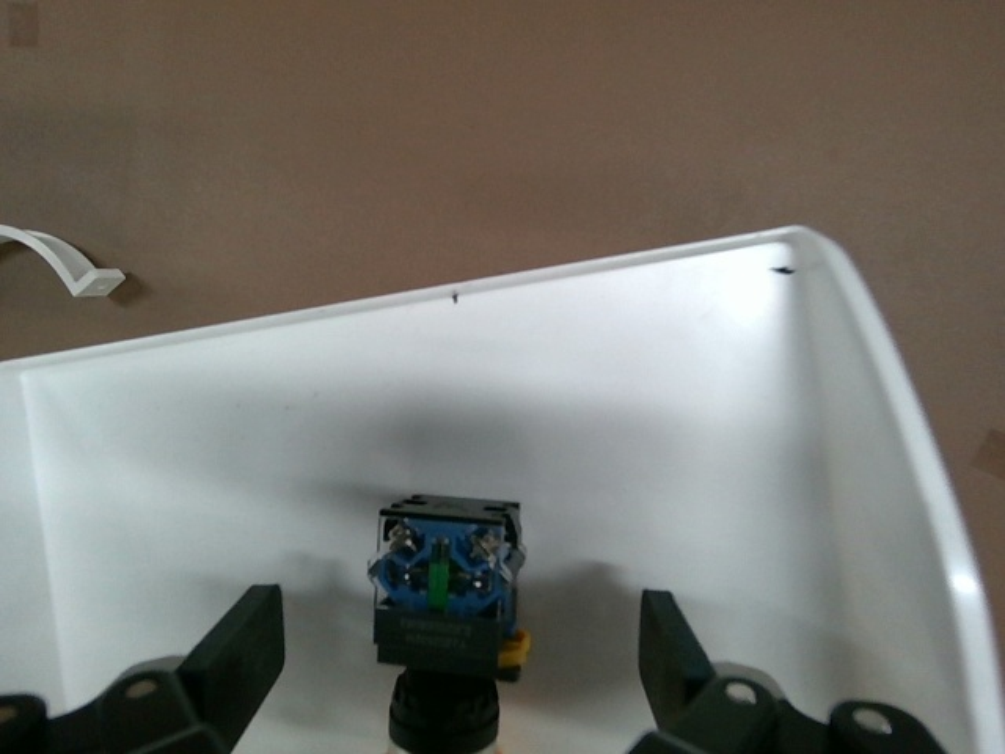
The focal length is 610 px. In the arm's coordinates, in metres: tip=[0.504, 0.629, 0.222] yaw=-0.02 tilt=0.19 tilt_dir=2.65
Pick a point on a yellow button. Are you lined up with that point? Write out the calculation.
Yellow button: pixel (445, 585)
Where the gripper would land: (466, 600)
Error right in the picture ≈ -0.001 m
Error up in the picture ≈ 0.010 m
Picture right, in the arm's axes = (cos(yaw), sin(yaw)) = (cos(-0.02), sin(-0.02)) = (1.000, -0.020)
Picture up, in the arm's axes = (-sin(yaw), cos(yaw)) = (0.020, 1.000)
Move = error right × picture right + error up × picture up = -0.001 × (1.000, -0.020) + 0.010 × (0.020, 1.000) = (-0.001, 0.010) m
Target = tip + move = (0.504, 0.629) + (-0.001, 0.010) = (0.503, 0.639) m
Distance to move = √((-0.001)² + 0.010²) = 0.010 m
Lined up (within 0.02 m)? 0.010 < 0.02, so yes
